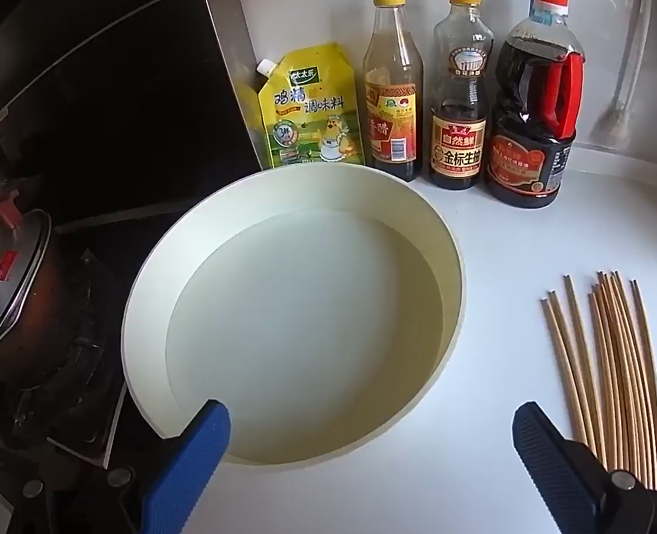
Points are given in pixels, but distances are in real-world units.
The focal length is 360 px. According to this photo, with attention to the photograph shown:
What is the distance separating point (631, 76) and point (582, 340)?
35.5 centimetres

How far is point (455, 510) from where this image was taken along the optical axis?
20.2 cm

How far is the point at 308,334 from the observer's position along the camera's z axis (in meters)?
0.296

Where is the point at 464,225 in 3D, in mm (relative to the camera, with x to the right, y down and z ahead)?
(151, -49, 376)

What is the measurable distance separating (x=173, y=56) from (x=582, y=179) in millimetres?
549

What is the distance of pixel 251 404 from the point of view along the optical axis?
26.4 cm

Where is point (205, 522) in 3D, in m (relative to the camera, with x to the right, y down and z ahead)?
(-0.111, 0.206, 0.225)

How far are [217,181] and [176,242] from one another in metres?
0.150

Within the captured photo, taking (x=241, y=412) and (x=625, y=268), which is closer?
(x=241, y=412)

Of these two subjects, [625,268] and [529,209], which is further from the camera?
[529,209]

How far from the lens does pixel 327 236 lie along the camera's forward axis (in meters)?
0.364

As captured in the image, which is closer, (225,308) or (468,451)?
(468,451)

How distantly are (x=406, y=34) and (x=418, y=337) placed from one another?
0.987 ft

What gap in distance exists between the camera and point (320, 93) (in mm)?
410

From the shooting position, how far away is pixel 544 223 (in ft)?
1.180

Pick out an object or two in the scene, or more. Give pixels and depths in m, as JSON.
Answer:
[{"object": "large soy sauce jug", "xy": [536, 102], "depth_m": 0.294}, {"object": "yellow seasoning pouch", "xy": [310, 109], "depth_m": 0.425}, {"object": "round white basin", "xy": [291, 315], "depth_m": 0.311}]

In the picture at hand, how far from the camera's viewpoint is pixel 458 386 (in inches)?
10.45

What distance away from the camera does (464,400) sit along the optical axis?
0.257 m
